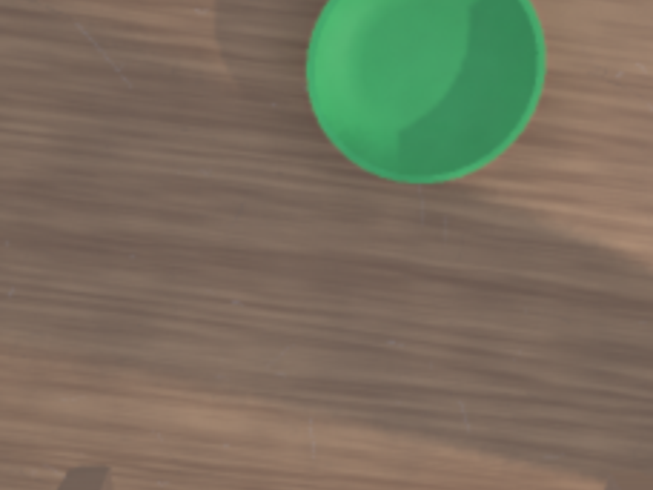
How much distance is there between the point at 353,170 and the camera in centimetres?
32.7

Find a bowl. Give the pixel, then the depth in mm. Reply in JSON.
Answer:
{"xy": [425, 64], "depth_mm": 306}

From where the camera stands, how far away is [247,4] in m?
0.30

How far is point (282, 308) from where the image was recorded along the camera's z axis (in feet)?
1.16

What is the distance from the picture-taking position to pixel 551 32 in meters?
0.30

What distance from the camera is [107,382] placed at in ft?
1.21

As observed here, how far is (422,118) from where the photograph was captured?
0.31 meters

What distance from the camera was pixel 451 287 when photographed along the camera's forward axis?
0.35 meters
